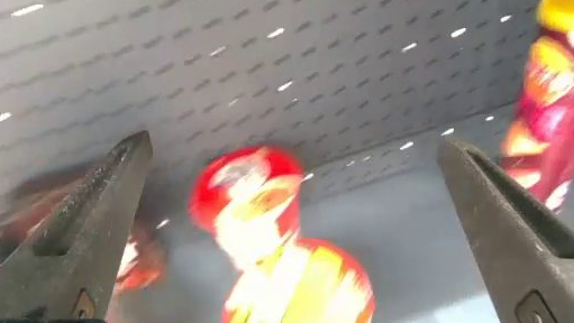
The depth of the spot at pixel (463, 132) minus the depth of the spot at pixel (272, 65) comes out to twelve centimetres.
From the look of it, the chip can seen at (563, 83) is thirty centimetres from the camera.
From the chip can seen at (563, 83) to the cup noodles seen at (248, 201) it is twenty-six centimetres.
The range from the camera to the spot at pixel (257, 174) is thirty-five centimetres.
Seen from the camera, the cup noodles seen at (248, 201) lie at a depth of thirty-three centimetres.
